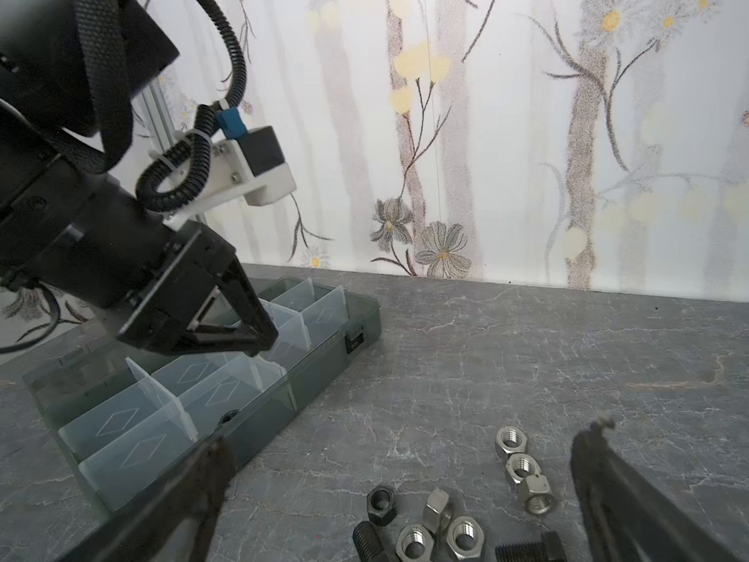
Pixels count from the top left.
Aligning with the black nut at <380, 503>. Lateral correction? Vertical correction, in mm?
11 mm to the left, 188 mm down
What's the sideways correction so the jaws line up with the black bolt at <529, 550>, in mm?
84 mm to the right
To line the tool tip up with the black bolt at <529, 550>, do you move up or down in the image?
down
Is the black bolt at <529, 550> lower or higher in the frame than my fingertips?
lower
